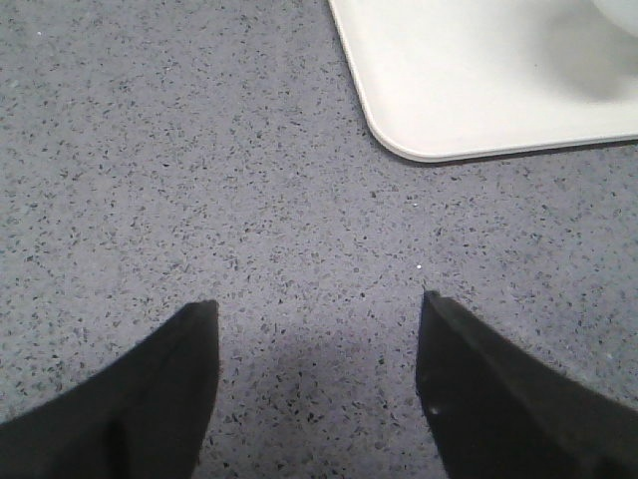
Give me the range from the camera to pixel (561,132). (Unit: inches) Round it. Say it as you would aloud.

Twelve inches

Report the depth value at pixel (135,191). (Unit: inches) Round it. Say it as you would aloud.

Ten inches

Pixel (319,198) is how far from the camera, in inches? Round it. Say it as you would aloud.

Eleven inches

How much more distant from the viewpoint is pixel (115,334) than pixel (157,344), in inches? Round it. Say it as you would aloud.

Five inches

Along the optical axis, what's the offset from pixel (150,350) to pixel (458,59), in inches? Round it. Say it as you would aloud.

Ten inches

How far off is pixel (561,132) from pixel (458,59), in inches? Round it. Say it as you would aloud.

Three inches

